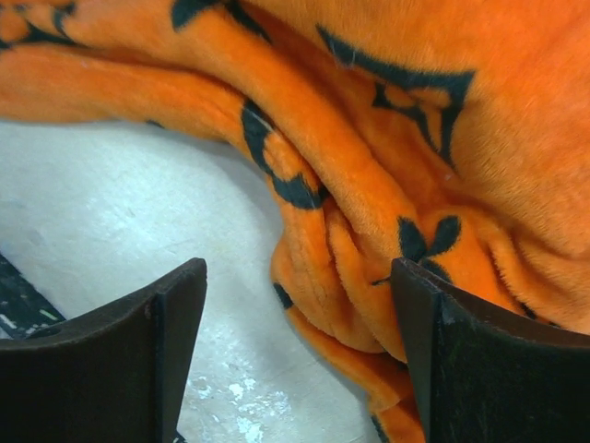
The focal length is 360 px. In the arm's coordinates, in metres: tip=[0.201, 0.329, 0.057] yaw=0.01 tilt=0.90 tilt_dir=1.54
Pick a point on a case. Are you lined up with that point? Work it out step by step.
Case: at (369, 250)
Where the gripper would land if lowered vertically: (296, 261)
Offset right in the image ≈ 0.030 m
Offset up in the image ≈ 0.006 m
Image right, in the arm's axes = (cos(yaw), sin(yaw)) = (cos(0.01), sin(0.01)) = (1.000, 0.010)
Image up, in the arm's axes = (-sin(yaw), cos(yaw)) = (-0.010, 1.000)
Move = offset right × image right + offset up × image up = 0.030 × (1.000, 0.010) + 0.006 × (-0.010, 1.000) = (0.030, 0.006) m
New position = tip + move = (0.201, 0.329) + (0.030, 0.006) = (0.231, 0.335) m
Length of the move = √(0.030² + 0.006²) = 0.031 m
Lined up (within 0.02 m)? 0.031 ≥ 0.02, so no
